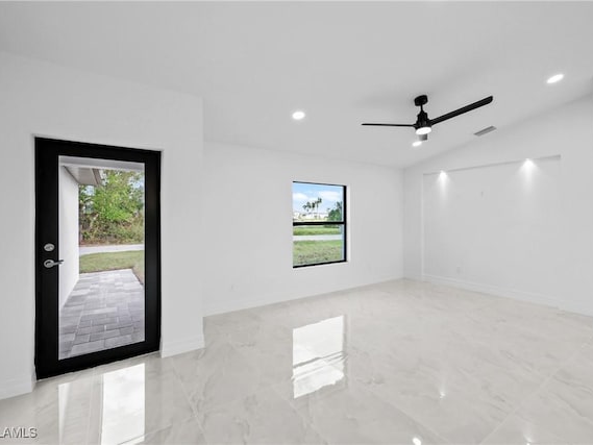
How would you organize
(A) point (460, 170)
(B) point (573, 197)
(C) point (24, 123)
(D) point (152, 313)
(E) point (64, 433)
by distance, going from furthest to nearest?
(A) point (460, 170) → (B) point (573, 197) → (D) point (152, 313) → (C) point (24, 123) → (E) point (64, 433)

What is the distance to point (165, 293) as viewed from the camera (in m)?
2.86

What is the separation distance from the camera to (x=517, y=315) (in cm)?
397

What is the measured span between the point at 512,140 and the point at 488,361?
381 centimetres

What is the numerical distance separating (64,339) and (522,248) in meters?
6.30

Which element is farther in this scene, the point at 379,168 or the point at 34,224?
the point at 379,168

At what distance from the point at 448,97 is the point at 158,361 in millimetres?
4371

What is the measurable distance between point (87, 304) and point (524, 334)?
472 centimetres

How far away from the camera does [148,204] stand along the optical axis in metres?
2.87

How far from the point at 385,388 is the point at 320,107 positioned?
10.1ft

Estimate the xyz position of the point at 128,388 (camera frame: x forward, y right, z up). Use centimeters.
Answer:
(230, -135, -134)

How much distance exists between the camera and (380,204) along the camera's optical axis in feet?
19.9

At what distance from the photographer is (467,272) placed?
542cm

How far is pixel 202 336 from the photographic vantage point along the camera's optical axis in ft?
9.96

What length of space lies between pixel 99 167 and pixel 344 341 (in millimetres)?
3068

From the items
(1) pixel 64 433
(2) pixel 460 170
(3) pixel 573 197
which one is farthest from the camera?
(2) pixel 460 170

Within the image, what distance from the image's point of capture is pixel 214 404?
6.84 feet

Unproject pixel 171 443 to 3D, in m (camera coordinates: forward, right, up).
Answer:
(1.72, -0.76, -1.34)

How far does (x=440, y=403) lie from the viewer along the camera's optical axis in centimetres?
206

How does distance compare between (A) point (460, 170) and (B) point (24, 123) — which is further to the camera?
(A) point (460, 170)

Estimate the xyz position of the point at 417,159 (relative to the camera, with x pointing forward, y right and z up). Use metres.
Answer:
(5.91, 2.52, 1.31)

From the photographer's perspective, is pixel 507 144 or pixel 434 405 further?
pixel 507 144

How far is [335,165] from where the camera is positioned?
5367 mm
